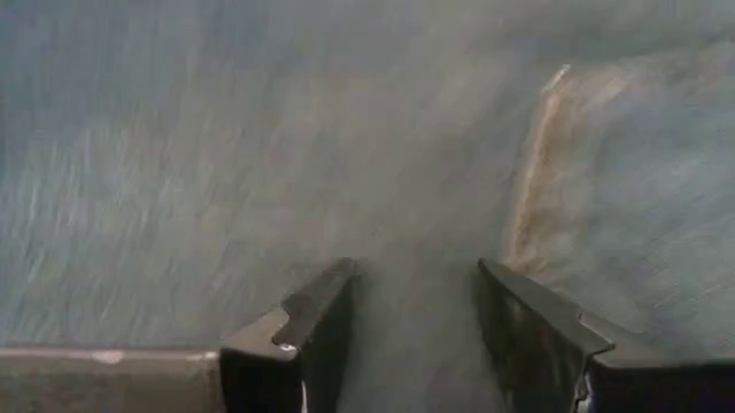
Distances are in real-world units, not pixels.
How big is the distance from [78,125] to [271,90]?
6.3cm

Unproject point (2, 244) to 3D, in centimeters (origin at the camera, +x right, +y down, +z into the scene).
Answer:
(-10.8, 1.0, 10.8)

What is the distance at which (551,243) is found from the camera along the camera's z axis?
0.340ft

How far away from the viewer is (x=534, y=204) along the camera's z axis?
0.345 feet

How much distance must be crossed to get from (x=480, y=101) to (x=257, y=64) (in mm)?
70

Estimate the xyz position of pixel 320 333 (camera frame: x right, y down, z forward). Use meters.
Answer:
(-0.009, 0.023, 0.068)

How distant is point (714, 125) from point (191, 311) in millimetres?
157

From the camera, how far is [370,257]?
0.106m

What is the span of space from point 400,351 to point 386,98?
0.238ft

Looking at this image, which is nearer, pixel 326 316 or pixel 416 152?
pixel 326 316

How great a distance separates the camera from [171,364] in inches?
1.41

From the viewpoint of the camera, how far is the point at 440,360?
96 millimetres

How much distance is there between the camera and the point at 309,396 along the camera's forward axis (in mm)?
63

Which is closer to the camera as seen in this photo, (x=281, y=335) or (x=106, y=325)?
(x=281, y=335)

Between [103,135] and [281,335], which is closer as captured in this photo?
[281,335]

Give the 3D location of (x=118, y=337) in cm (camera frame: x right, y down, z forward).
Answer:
(-7.2, 3.6, 10.5)

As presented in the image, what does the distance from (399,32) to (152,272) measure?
0.103m

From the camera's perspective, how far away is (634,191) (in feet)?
0.341

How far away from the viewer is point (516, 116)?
0.110 metres

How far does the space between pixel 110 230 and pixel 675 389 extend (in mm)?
135

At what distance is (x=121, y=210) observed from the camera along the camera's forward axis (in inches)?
4.49
